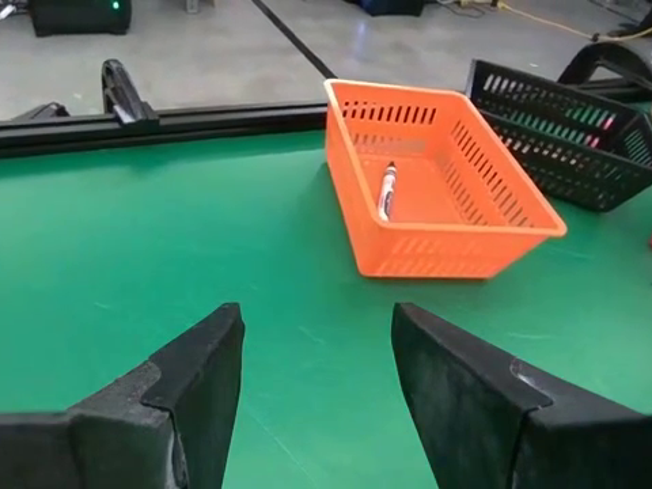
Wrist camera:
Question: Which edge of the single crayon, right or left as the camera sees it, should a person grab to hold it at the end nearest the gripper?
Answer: left

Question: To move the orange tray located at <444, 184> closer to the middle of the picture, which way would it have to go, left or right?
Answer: left

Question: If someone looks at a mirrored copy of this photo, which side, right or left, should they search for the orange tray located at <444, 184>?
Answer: left

